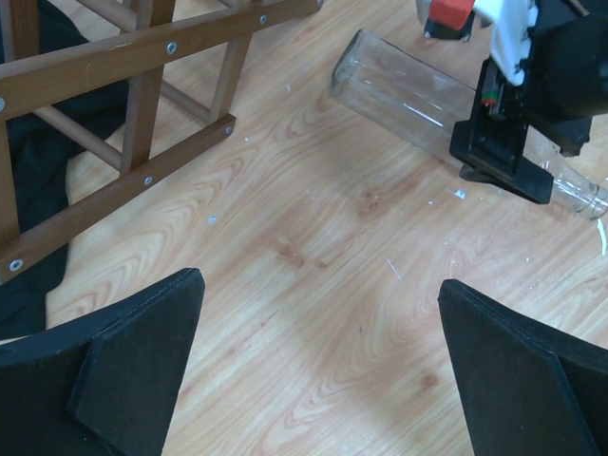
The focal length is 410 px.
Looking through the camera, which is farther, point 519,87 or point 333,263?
point 333,263

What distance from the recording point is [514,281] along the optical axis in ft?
1.200

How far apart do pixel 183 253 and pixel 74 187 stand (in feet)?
0.408

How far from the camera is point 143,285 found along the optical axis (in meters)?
0.387

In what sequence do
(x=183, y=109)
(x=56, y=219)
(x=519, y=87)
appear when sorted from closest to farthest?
1. (x=519, y=87)
2. (x=56, y=219)
3. (x=183, y=109)

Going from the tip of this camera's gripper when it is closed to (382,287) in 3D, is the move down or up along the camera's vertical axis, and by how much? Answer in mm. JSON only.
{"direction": "down", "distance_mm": 34}

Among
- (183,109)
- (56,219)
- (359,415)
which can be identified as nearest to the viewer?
(56,219)

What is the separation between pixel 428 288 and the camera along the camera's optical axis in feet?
1.215

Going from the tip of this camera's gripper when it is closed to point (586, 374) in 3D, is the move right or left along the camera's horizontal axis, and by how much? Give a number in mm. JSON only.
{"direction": "right", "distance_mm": 40}

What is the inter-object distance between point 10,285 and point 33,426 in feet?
1.243

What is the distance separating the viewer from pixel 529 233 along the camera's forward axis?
37.0 cm

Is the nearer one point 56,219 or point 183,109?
point 56,219

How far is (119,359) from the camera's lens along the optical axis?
0.306ft

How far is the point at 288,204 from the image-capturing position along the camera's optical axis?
0.387 m

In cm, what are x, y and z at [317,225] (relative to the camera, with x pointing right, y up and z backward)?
(1.3, 0.2, -38.3)

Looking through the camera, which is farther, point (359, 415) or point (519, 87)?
point (359, 415)

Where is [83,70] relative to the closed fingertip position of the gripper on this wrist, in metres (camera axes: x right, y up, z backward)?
(-0.105, 0.091, -0.039)

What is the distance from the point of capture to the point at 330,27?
403 millimetres

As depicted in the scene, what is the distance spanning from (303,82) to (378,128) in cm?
8.6

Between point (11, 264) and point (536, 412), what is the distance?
25.8 centimetres

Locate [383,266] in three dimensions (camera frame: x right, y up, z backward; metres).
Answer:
(0.073, -0.035, -0.375)

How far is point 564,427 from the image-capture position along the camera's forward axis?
0.068 metres

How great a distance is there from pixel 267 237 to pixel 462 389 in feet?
0.916

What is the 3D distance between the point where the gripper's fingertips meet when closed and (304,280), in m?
0.231

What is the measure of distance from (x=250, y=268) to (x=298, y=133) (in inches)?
5.33

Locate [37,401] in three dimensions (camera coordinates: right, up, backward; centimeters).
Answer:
(-4.3, -2.8, -6.7)

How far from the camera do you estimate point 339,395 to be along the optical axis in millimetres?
365
